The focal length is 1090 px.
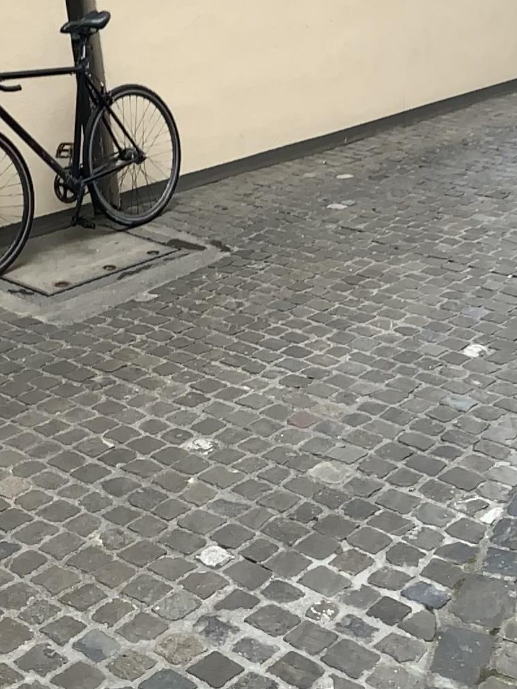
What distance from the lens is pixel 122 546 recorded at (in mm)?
2753

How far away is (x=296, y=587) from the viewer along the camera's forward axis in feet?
8.45

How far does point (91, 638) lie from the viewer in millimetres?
2402

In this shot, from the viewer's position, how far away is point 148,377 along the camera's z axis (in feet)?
12.1

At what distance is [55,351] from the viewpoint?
12.8 ft

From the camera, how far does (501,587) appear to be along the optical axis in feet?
8.38

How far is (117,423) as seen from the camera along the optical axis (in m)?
3.38

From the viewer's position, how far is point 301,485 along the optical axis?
3025 millimetres

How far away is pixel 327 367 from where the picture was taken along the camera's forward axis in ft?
12.3
